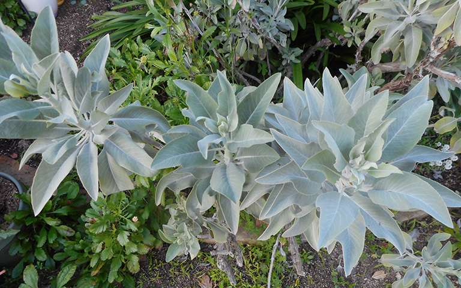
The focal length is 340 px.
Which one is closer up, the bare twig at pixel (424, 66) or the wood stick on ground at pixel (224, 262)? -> The bare twig is closest.
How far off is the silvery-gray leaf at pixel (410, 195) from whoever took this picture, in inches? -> 14.1 inches, roughly.
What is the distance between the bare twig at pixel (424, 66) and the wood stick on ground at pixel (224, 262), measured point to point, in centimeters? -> I get 58.4 centimeters.
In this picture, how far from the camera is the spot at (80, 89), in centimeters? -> About 41.4 centimeters from the camera.
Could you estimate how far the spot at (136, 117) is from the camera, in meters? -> Somewhere near 0.456 meters.
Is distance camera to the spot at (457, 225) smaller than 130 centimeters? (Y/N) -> Y.
